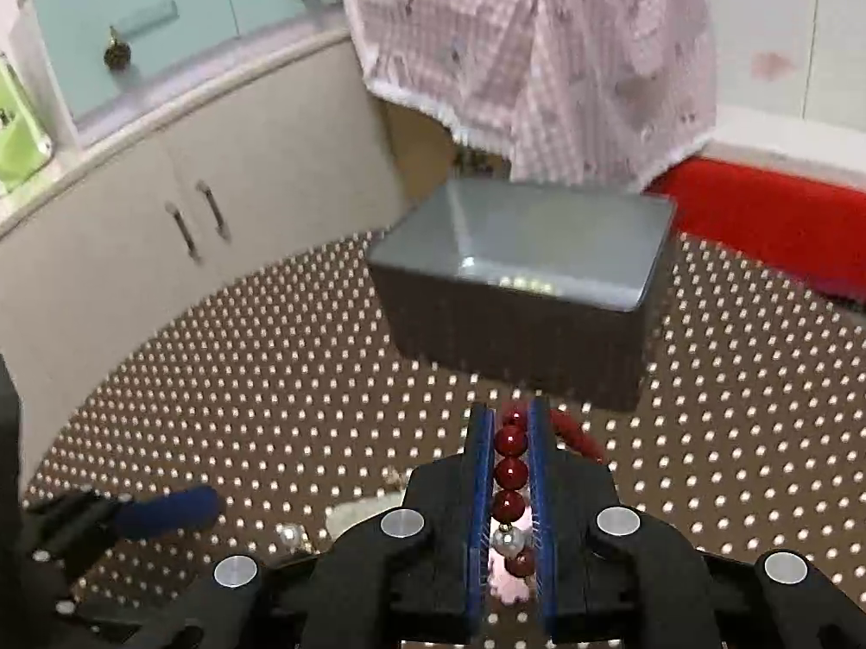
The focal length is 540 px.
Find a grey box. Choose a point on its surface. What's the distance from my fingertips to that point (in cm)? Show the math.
Where the fingertips would meet: pixel (509, 440), depth: about 12.9 cm
Grey box: pixel (525, 289), depth: about 23.3 cm
Ahead = object depth - fingertip depth = 23.3 - 12.9 = 10.4 cm
Right of the fingertips: about 0.8 cm
Down from the fingertips: about -3.8 cm
Straight-line distance = sqrt(ahead^2 + right^2 + down^2) = sqrt(10.4^2 + 0.8^2 + (-3.8)^2) = 11.1 cm
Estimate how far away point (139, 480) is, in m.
0.249
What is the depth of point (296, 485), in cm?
24.5
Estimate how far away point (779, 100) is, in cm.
132.2
